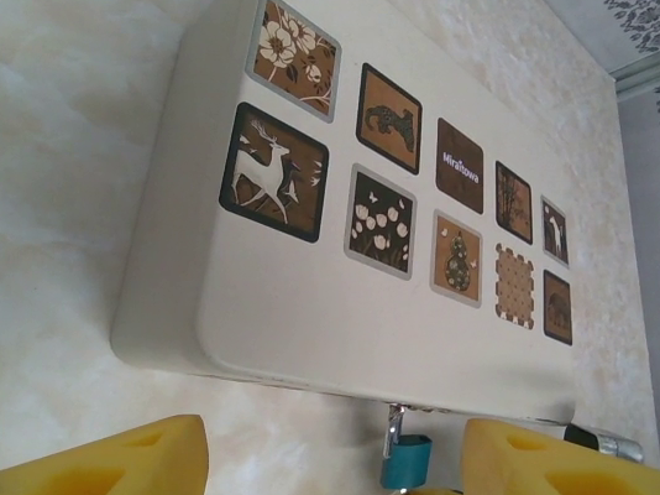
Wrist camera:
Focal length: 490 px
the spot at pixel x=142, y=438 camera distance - 80 mm
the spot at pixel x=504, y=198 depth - 265 mm
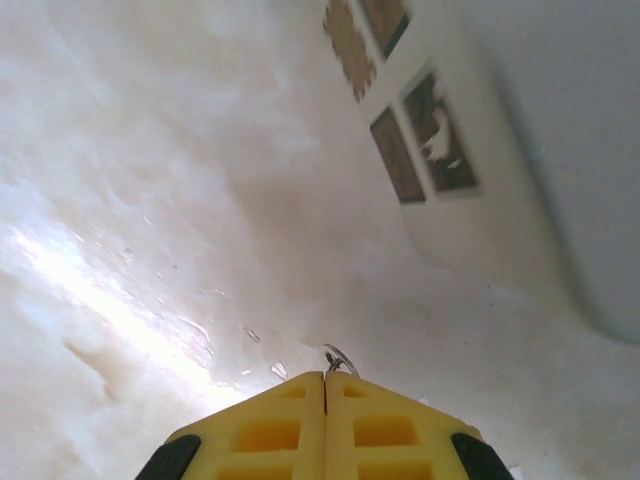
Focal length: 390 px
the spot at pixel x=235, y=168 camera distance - 133 mm
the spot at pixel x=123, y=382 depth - 135 mm
